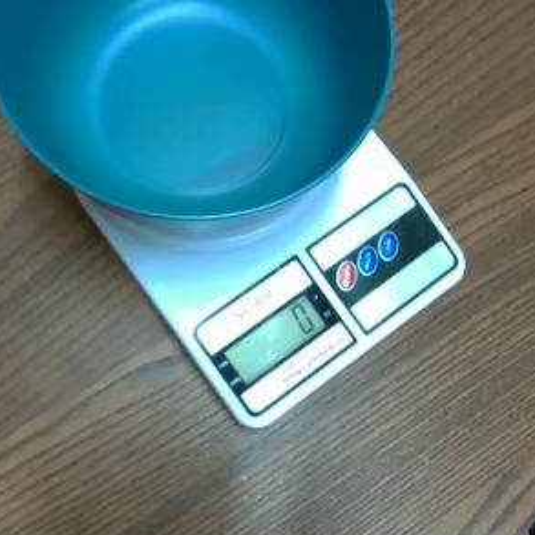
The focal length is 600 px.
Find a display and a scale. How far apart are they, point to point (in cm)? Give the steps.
Display: pixel (294, 325), depth ≈ 30.6 cm
Scale: pixel (282, 285), depth ≈ 30.6 cm
Difference in the image plane ≈ 2.2 cm
Depth difference = 30.6 − 30.6 = 0.0 cm
Total distance = √(difference in the image plane² + depth difference²) = √(2.2² + 0.0²) = 2.2 cm
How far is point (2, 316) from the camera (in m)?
0.313
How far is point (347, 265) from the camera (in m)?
0.313
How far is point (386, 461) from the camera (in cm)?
31.6
